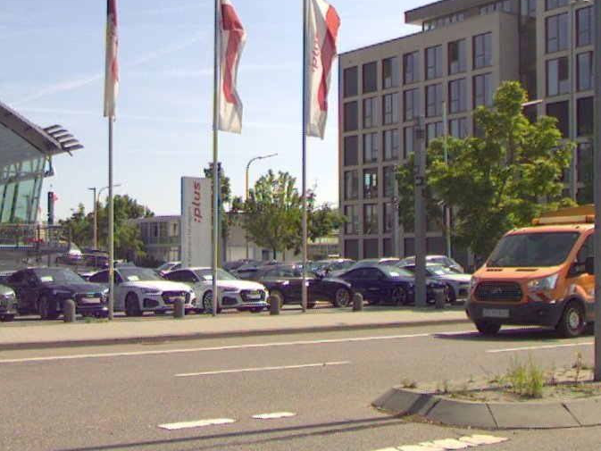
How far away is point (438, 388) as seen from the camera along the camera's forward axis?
8.10m

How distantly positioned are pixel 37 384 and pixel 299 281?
49.8ft

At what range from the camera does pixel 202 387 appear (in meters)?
9.04

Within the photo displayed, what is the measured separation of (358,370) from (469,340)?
4.87 meters

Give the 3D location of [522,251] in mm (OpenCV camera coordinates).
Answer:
(4724, 563, 20730)

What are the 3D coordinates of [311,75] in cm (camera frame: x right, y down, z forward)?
(19, -401, 2509)

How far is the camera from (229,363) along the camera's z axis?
11435 millimetres

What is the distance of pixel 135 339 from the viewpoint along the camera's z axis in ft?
50.7

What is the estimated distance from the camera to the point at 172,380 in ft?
31.9

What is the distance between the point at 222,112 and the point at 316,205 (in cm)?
3572

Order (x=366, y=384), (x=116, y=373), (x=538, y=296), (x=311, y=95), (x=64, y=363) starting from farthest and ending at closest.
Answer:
(x=311, y=95)
(x=538, y=296)
(x=64, y=363)
(x=116, y=373)
(x=366, y=384)

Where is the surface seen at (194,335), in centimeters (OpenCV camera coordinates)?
(-204, 200, 1667)

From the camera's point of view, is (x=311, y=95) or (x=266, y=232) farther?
(x=266, y=232)

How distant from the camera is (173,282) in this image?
2387cm

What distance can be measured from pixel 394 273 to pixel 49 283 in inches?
523

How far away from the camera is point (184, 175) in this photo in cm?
3031

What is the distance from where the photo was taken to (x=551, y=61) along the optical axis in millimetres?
79303

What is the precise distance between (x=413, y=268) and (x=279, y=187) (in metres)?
24.8

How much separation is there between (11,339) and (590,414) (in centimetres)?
1021

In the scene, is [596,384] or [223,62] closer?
[596,384]

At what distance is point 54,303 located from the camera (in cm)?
2161

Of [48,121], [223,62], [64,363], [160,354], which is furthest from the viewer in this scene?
[48,121]

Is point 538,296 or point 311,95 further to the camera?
point 311,95
